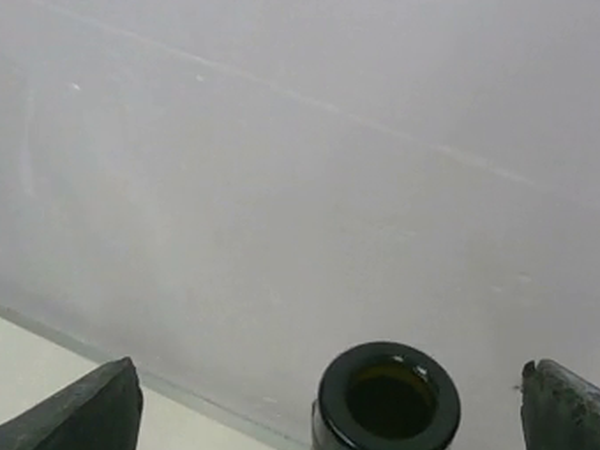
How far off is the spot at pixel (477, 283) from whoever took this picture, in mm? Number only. 338
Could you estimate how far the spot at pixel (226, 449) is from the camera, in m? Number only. 0.460
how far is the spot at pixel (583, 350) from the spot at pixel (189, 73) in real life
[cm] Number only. 21.3
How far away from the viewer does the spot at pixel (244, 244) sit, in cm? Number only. 39.4
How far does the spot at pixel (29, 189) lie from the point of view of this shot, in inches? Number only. 17.7
